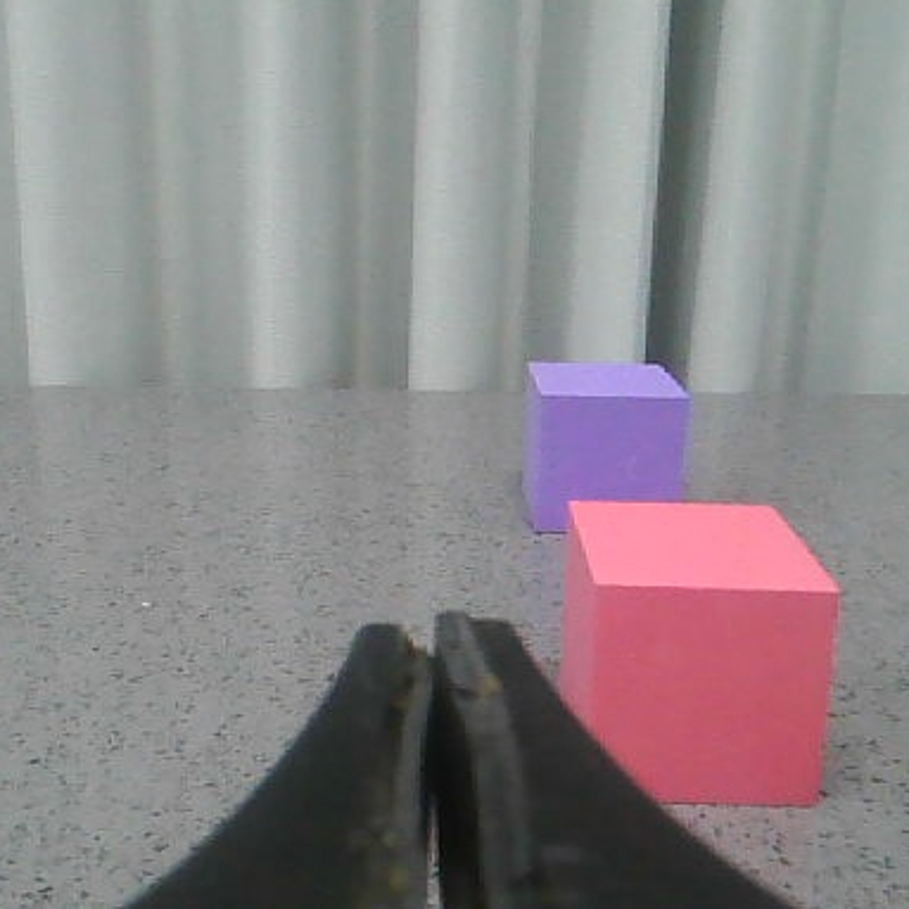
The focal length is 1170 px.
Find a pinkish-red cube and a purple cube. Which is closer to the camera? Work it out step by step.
Pinkish-red cube: at (698, 649), depth ≈ 29.4 cm
Purple cube: at (606, 442), depth ≈ 47.4 cm
Comparison: 29.4 < 47.4
Closer: pinkish-red cube
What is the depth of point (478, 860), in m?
0.08
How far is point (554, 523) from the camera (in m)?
0.48
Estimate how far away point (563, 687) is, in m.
0.35
